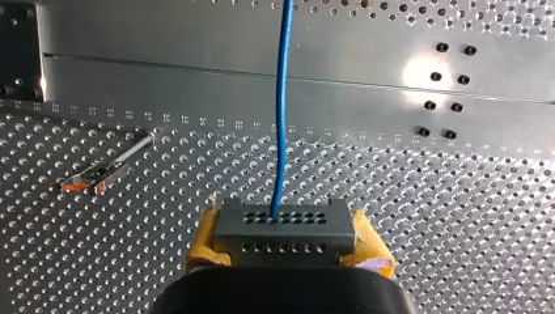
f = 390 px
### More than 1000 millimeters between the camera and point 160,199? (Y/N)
N

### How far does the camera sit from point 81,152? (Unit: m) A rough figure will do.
0.45

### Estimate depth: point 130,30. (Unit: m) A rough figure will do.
0.41

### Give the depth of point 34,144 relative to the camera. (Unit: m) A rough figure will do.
0.44

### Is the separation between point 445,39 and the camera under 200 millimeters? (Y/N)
N

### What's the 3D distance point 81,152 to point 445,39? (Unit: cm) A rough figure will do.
41

